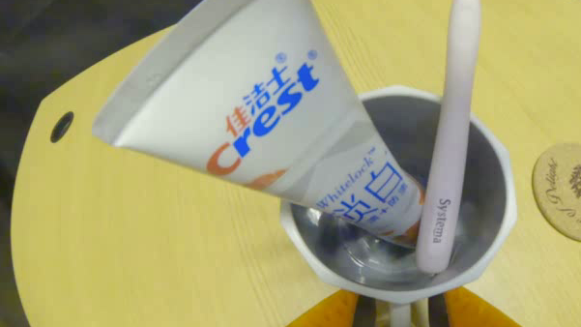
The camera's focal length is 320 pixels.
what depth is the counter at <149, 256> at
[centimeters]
24.4 centimeters
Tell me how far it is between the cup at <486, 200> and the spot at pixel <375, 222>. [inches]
1.8 inches
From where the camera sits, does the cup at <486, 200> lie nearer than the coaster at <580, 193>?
Yes
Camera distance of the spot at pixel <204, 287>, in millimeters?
210 millimeters
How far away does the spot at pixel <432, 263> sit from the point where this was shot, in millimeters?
92 millimeters
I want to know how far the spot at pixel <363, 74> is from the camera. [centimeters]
28.9 centimeters
